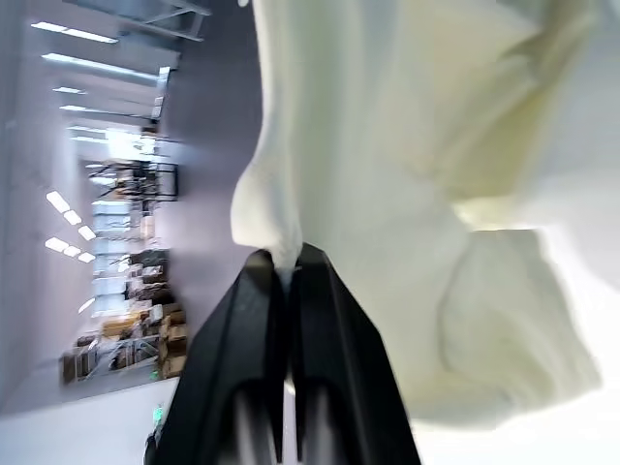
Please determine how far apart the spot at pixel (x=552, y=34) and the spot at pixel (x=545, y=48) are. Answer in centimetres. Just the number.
0.8
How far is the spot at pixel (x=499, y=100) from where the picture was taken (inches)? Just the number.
7.7
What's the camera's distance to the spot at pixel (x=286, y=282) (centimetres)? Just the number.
7.4
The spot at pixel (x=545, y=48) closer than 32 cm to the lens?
yes
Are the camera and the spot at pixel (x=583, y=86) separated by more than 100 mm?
yes
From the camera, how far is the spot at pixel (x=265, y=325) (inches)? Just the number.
2.4
